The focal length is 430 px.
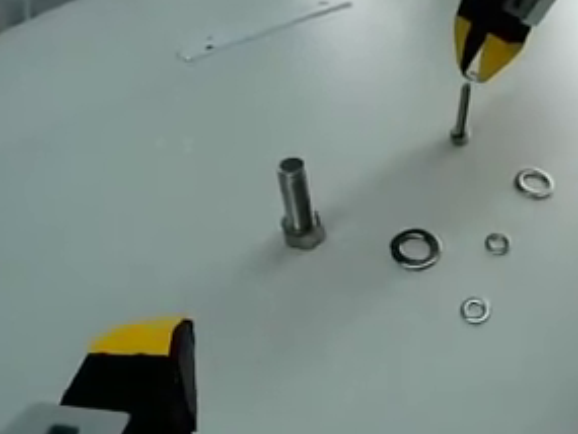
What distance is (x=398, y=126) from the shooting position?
39.2 centimetres

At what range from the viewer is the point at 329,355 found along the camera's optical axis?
0.248 meters

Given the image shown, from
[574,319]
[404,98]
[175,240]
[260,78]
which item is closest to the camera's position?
[574,319]

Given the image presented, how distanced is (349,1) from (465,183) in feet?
1.540

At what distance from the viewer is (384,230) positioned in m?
0.307

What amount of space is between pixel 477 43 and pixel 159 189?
298mm

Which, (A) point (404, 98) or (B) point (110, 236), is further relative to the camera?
(A) point (404, 98)

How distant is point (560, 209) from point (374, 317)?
0.575 ft

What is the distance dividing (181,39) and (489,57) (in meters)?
0.474

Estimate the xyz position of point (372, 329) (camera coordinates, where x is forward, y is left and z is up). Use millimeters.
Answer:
(256, -48, -70)

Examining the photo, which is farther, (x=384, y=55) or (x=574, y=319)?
(x=384, y=55)

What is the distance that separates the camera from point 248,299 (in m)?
0.284

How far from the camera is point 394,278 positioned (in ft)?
0.913

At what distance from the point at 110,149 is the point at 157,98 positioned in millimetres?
98

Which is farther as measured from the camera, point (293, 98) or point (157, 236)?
point (293, 98)

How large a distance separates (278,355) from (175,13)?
2.139 ft

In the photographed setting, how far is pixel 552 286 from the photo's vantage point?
24.7cm

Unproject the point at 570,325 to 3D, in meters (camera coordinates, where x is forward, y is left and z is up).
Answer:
(0.226, -0.172, -0.078)

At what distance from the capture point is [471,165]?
1.117ft

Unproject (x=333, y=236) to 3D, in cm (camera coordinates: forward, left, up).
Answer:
(31.1, -3.2, -1.4)

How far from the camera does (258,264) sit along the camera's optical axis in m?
0.303

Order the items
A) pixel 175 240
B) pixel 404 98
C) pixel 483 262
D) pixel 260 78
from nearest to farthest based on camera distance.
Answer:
pixel 483 262 → pixel 175 240 → pixel 404 98 → pixel 260 78

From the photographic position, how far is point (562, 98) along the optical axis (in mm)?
395
